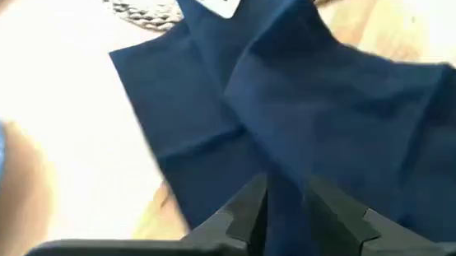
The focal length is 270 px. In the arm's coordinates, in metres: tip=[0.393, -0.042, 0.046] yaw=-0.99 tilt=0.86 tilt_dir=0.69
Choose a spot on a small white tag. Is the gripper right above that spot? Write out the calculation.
Small white tag: at (224, 5)
Going straight down, the gripper lands at: (288, 213)
Offset right in the picture ≈ -0.045 m
Offset up in the picture ≈ 0.173 m
Picture right, in the arm's axes = (cos(yaw), sin(yaw)) = (cos(-0.99), sin(-0.99)) = (0.549, -0.836)
Picture up, in the arm's axes = (-sin(yaw), cos(yaw)) = (0.836, 0.549)
Move = offset right × picture right + offset up × picture up = -0.045 × (0.549, -0.836) + 0.173 × (0.836, 0.549) = (0.120, 0.133) m
Goal = tip + move = (0.393, -0.042) + (0.120, 0.133) = (0.513, 0.091) m
Length of the move = √(0.120² + 0.133²) = 0.179 m
Lined up (within 0.02 m)? 0.179 ≥ 0.02, so no
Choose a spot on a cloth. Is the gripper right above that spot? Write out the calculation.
Cloth: at (261, 98)
Going straight down, the gripper lands at: (288, 213)
Offset right in the picture ≈ -0.014 m
Offset up in the picture ≈ 0.073 m
Picture right, in the arm's axes = (cos(yaw), sin(yaw)) = (cos(-0.99), sin(-0.99)) = (0.549, -0.836)
Picture up, in the arm's axes = (-sin(yaw), cos(yaw)) = (0.836, 0.549)
Move = offset right × picture right + offset up × picture up = -0.014 × (0.549, -0.836) + 0.073 × (0.836, 0.549) = (0.053, 0.052) m
Goal = tip + move = (0.393, -0.042) + (0.053, 0.052) = (0.446, 0.010) m
Length of the move = √(0.053² + 0.052²) = 0.074 m
Lined up (within 0.02 m)? 0.074 ≥ 0.02, so no
